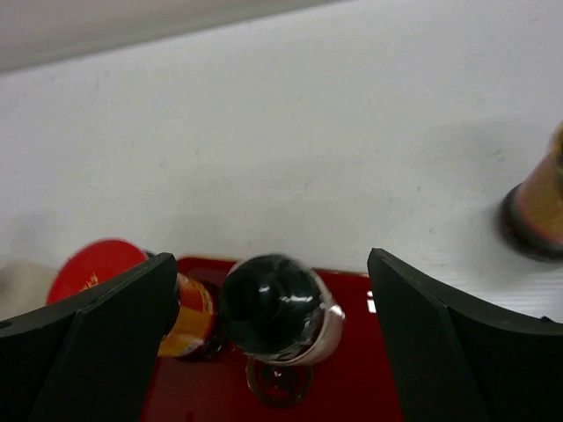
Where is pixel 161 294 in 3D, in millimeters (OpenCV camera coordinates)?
(-46, 30, 130)

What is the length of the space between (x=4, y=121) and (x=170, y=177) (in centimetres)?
31.8

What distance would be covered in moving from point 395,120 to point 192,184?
0.220m

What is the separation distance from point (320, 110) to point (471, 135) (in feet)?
0.489

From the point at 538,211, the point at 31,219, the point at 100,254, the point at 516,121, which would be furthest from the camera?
the point at 31,219

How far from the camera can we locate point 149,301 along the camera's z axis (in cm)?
11.8

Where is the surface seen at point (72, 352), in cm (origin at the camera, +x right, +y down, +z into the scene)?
(-4.7, 3.1, 7.7)

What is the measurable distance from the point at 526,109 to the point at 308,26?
26.1 cm

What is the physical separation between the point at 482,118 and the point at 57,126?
517 mm

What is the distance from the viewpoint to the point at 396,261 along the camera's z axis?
12.3cm

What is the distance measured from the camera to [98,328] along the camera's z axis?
3.42 inches

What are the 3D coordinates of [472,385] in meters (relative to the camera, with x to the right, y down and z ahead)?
(0.037, 0.033, 0.066)

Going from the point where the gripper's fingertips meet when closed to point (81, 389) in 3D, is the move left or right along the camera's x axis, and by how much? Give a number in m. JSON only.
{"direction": "left", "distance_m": 0.042}

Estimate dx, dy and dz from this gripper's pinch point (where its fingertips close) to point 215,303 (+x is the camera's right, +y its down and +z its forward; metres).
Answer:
(-0.048, 0.051, 0.122)

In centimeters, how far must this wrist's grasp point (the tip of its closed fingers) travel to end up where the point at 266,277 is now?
3.7

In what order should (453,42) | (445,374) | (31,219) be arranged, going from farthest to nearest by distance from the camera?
(31,219)
(453,42)
(445,374)

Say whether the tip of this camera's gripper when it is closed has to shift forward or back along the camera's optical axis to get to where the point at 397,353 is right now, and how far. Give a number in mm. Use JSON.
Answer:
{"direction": "back", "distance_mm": 38}

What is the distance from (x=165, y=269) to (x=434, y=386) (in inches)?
3.93

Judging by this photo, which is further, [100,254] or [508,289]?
[508,289]

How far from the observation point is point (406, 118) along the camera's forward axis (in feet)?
1.121

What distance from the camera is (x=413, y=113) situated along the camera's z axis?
1.121ft

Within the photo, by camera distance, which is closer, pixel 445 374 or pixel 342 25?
pixel 445 374

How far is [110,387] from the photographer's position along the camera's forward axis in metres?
0.093

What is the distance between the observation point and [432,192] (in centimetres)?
30.5

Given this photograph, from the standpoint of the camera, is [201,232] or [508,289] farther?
[201,232]

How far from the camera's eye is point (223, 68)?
1.419ft

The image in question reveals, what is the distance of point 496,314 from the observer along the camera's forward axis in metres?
0.076
